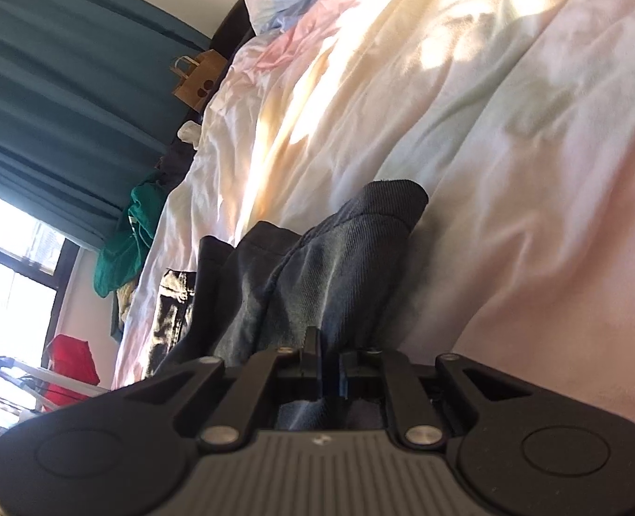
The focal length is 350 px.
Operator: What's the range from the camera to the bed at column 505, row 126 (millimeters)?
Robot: 144 mm.
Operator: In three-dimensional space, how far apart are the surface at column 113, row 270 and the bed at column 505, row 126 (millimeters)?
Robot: 1556 mm.
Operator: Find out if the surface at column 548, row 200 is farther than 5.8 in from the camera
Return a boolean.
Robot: False
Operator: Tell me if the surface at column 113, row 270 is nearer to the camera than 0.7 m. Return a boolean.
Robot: False
